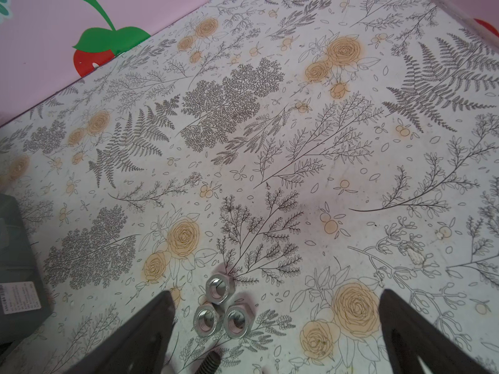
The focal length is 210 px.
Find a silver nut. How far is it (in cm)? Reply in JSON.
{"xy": [220, 282], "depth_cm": 20.3}
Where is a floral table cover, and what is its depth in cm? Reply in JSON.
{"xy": [316, 148], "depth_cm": 23.2}
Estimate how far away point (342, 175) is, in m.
0.216
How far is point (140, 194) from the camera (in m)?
0.265
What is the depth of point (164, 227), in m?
0.243
